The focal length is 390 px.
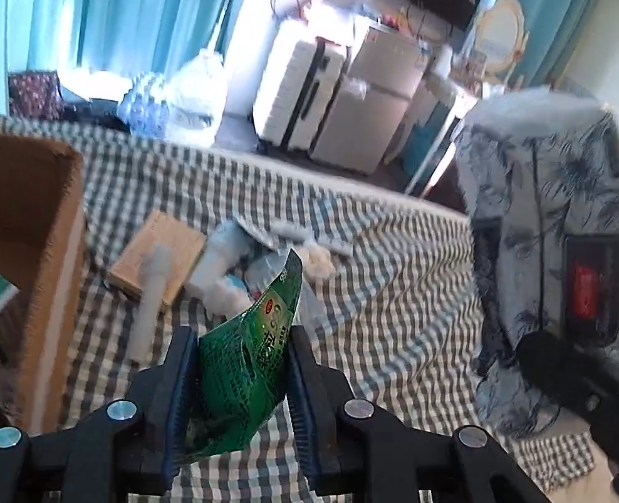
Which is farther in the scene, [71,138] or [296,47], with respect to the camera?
[296,47]

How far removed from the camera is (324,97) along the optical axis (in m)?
1.744

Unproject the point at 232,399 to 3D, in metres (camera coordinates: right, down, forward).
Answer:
(-0.020, 0.042, 0.100)

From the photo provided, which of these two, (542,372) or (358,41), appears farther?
(358,41)

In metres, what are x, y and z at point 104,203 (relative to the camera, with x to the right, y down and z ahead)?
(-0.254, -0.060, 0.431)

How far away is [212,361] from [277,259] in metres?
0.318

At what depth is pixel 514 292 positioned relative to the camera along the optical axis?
0.371 feet

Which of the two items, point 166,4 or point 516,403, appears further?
point 166,4

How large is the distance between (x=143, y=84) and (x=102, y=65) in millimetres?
497

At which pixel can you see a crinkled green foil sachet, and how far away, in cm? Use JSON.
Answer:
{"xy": [249, 368], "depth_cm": 9.8}

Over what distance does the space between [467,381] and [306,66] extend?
1526 millimetres

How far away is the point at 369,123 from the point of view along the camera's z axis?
6.225ft

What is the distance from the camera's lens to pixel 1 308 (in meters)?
0.227

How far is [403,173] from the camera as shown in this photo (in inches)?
92.70

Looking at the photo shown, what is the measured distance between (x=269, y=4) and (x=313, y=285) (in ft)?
5.976

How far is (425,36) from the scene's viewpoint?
1.948m

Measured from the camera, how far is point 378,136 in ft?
6.477

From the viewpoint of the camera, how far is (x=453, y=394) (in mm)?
471
